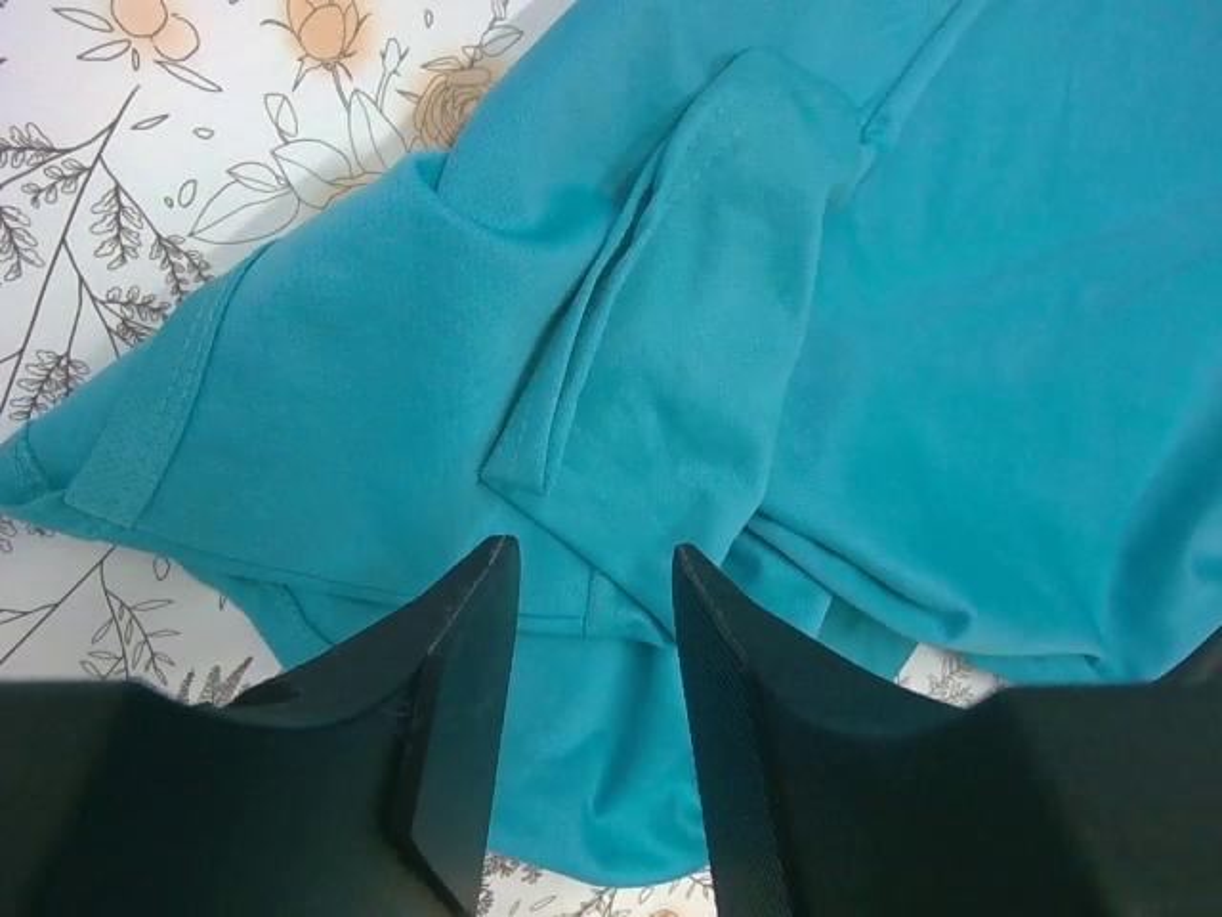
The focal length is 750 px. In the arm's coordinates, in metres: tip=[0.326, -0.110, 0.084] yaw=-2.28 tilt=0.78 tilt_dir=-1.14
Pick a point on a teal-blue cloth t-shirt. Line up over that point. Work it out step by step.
Teal-blue cloth t-shirt: pixel (955, 287)
Spot straight below the gripper: (513, 499)
Error right in the image ≈ 0.163 m
Error up in the image ≈ 0.059 m
Image right, in the arm's axes = (cos(yaw), sin(yaw)) = (cos(-2.28), sin(-2.28)) = (-0.651, -0.759)
Image up, in the arm's axes = (-sin(yaw), cos(yaw)) = (0.759, -0.651)
Move = error right × image right + error up × image up = 0.163 × (-0.651, -0.759) + 0.059 × (0.759, -0.651) = (-0.061, -0.162) m
Goal = tip + move = (0.326, -0.110) + (-0.061, -0.162) = (0.265, -0.272) m
Length of the move = √((-0.061)² + (-0.162)²) = 0.173 m
Lined up to begin with (within 0.02 m)? 0.173 ≥ 0.02, so no
